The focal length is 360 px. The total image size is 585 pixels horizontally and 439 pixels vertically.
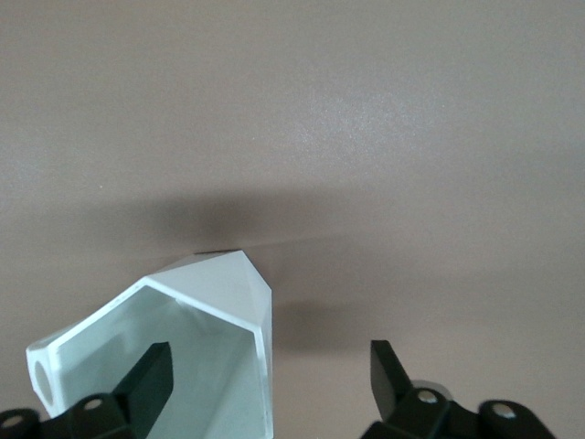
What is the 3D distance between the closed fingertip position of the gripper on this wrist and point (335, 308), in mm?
69

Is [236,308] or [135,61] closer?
[236,308]

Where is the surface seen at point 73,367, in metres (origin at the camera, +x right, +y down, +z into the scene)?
(-0.087, 0.058, 0.138)

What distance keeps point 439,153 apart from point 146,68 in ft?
0.578

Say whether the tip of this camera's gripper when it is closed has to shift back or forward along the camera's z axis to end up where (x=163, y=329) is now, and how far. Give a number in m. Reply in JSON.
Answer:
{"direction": "forward", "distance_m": 0.033}

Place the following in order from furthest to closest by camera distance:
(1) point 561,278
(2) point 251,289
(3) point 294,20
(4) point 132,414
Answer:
(1) point 561,278, (3) point 294,20, (2) point 251,289, (4) point 132,414

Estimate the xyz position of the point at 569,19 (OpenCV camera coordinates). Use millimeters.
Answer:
(151, -111, 194)

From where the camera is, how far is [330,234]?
0.215 m

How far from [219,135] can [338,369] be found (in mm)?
165

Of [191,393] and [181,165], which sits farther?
[181,165]

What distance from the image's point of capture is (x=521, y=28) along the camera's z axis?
0.195 meters

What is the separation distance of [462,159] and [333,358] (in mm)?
147

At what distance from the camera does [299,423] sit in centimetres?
23.5

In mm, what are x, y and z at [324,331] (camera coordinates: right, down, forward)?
(19, 70, 225)

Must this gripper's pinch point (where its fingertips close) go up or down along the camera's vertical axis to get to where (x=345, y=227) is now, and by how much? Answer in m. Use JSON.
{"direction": "up", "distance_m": 0.056}

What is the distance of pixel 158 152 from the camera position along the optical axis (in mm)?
209

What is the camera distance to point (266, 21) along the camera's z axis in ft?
0.644

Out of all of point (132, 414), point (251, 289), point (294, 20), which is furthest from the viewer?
point (294, 20)

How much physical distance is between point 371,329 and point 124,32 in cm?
22.9

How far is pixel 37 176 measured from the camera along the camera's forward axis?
21.2 centimetres

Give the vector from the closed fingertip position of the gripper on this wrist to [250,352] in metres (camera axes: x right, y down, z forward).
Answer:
(-0.016, 0.019, 0.048)

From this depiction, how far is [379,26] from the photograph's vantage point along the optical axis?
196 mm

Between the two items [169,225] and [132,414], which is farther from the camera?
[169,225]

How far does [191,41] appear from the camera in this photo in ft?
0.651

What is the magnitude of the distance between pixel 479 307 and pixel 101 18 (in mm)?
282

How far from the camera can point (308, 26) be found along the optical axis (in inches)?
7.73

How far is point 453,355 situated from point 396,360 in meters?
0.121
